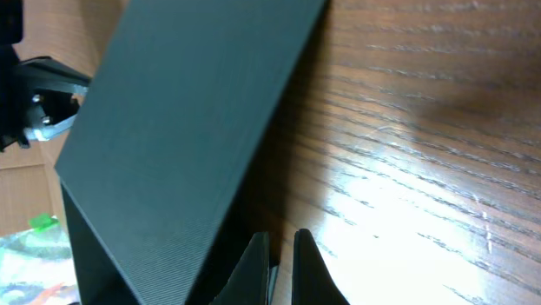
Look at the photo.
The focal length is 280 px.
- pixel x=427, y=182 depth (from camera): 118 mm
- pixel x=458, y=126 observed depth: 107 mm
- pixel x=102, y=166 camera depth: 196 mm
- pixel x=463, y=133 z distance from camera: 106 mm
